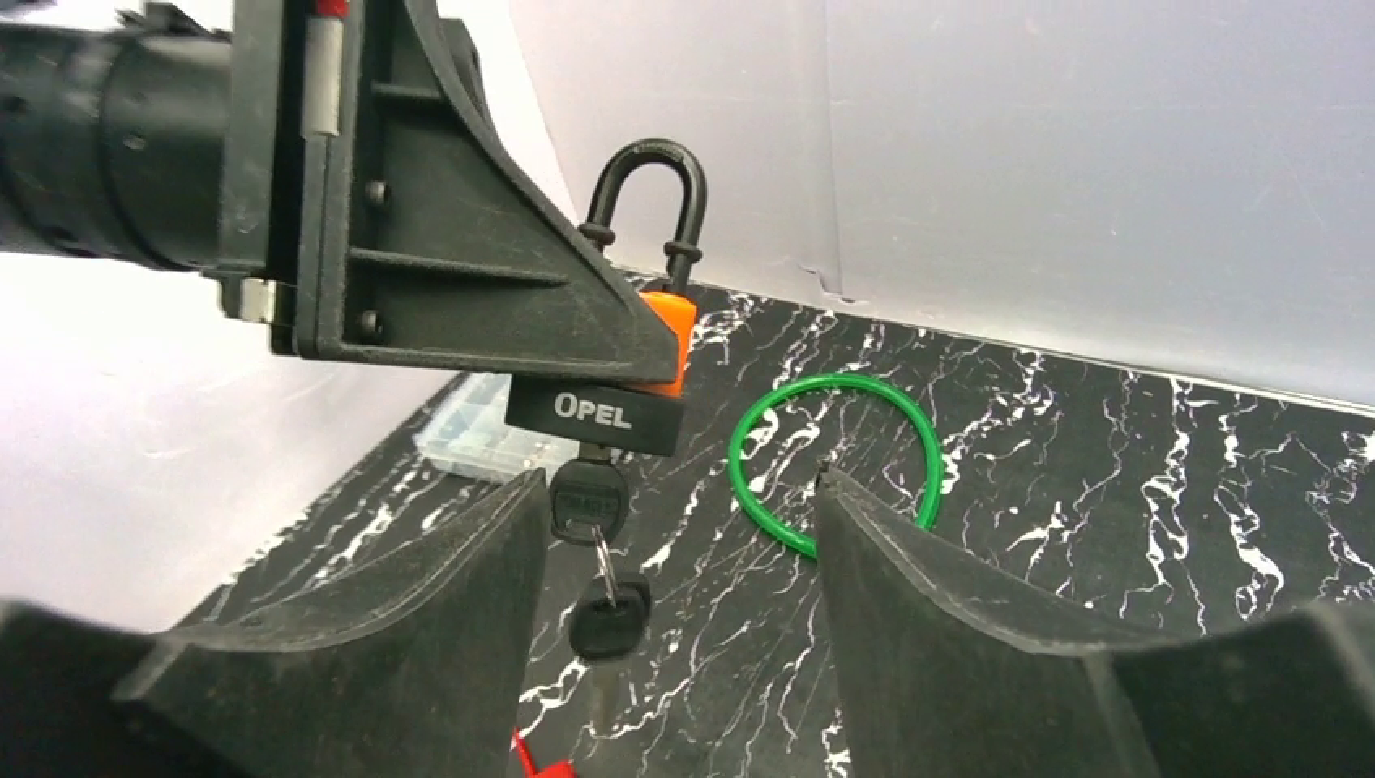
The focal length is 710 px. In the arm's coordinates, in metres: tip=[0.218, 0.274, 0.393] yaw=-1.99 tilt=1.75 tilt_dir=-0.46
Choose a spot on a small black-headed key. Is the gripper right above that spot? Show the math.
Small black-headed key: pixel (587, 500)
Going straight down, the gripper lands: below the image
Error right in the image ≈ -0.027 m
Error up in the image ≈ 0.025 m
Image right, in the arm's axes = (cos(yaw), sin(yaw)) = (cos(-1.99), sin(-1.99)) = (-0.407, -0.913)
Image up, in the arm's axes = (-sin(yaw), cos(yaw)) = (0.913, -0.407)
Move = error right × image right + error up × image up = -0.027 × (-0.407, -0.913) + 0.025 × (0.913, -0.407) = (0.034, 0.014) m
Goal = tip + move = (0.218, 0.274) + (0.034, 0.014) = (0.252, 0.288) m
Distance to move = √(0.034² + 0.014²) = 0.037 m
Lined up (within 0.02 m)? 0.037 ≥ 0.02, so no
